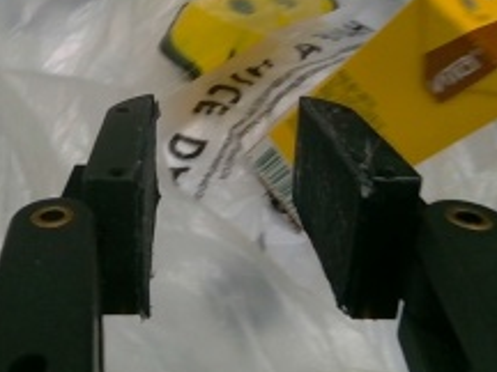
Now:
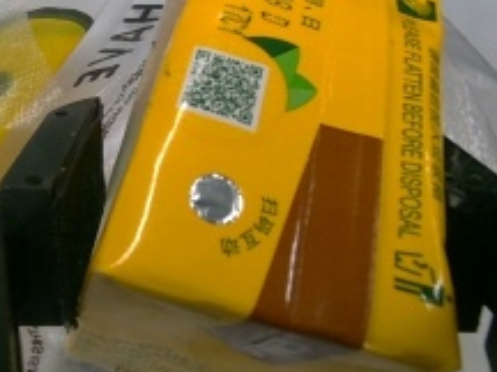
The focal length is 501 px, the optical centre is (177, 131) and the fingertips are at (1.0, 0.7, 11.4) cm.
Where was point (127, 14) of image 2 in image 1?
[348, 23]
